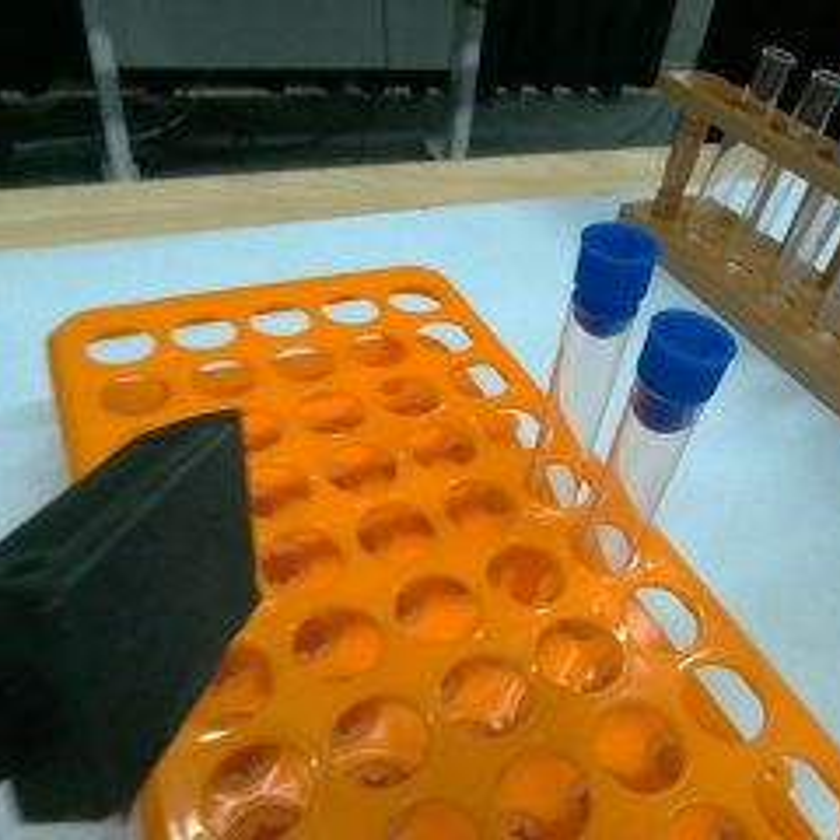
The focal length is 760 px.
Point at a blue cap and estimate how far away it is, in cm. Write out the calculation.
Pixel: (621, 246)
Opposite edges: (604, 335), (624, 225)
Size in pixels = sqrt((624 - 604)^2 + (335 - 225)^2) = 112 px
Real size ≈ 2.3 cm
Distance from the camera = focal length * real size / size in pixels = 760 * 2.3 / 112 = 15.6 cm
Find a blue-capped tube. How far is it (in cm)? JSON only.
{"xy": [687, 355], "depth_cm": 13.5}
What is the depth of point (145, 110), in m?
1.839
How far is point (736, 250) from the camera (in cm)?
38.0
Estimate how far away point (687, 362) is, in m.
0.134
